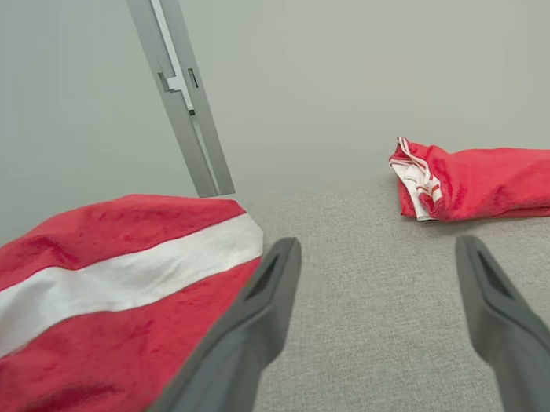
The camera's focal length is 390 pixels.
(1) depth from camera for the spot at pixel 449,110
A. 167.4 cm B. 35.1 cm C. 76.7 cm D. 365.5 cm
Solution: C.
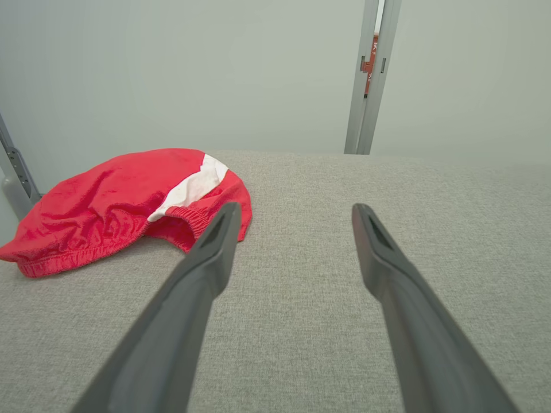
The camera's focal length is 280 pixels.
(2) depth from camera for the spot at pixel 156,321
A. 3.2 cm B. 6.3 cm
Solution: B.
